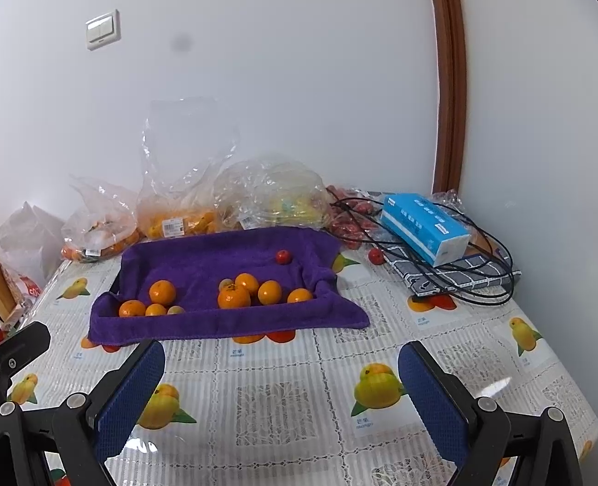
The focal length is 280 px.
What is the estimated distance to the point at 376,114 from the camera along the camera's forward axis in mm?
604

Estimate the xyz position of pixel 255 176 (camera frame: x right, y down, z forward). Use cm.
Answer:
(-6.0, -9.4, 39.1)

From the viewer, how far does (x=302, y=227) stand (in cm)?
49.4

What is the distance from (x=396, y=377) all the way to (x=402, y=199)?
324 millimetres

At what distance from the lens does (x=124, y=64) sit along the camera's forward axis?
1.496ft

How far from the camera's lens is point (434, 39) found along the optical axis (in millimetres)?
508

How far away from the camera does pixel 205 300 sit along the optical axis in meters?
0.395

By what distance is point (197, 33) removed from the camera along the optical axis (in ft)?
1.507

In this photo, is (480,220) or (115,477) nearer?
(115,477)

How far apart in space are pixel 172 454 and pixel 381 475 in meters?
0.201

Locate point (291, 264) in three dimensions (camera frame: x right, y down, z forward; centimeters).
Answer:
(-1.2, 3.5, 46.5)

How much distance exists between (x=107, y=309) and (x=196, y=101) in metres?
0.373

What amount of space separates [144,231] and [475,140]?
0.782 metres

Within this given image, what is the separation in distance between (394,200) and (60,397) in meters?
0.619

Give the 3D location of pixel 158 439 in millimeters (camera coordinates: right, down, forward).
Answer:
(-141, 198, 210)

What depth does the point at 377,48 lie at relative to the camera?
0.521 m

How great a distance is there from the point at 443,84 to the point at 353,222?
0.437 meters

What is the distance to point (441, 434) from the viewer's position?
6.4 cm

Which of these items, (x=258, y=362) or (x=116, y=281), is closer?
(x=258, y=362)

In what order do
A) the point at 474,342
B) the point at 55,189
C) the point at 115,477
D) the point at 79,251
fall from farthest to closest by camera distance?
the point at 55,189 → the point at 79,251 → the point at 474,342 → the point at 115,477

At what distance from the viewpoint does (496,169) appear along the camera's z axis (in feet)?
1.607

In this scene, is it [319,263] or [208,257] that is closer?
[319,263]

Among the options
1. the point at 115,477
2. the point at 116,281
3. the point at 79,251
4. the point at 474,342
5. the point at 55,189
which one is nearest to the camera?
the point at 115,477
